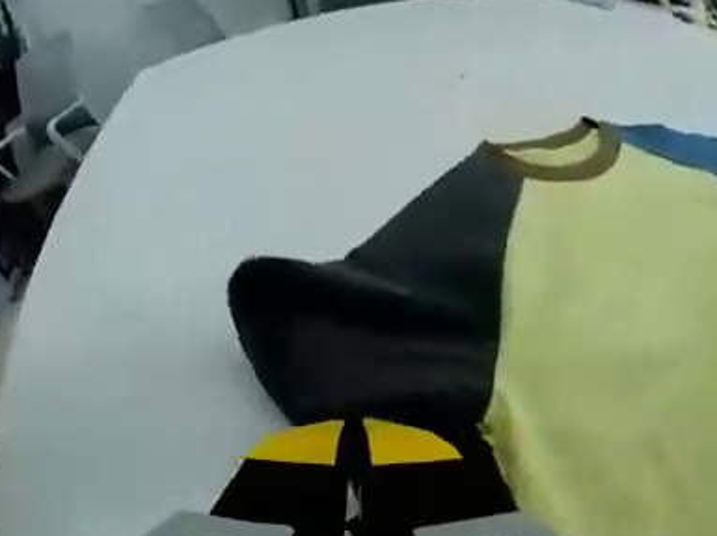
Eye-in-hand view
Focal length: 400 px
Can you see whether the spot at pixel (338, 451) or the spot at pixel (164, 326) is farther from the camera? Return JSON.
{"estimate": "spot at pixel (164, 326)"}
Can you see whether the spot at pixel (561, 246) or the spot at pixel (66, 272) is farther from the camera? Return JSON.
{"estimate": "spot at pixel (66, 272)"}
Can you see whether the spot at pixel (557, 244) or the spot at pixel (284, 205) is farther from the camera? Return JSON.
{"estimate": "spot at pixel (284, 205)"}
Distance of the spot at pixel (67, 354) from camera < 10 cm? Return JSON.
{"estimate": false}
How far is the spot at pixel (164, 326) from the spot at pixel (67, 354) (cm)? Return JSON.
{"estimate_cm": 8.3}
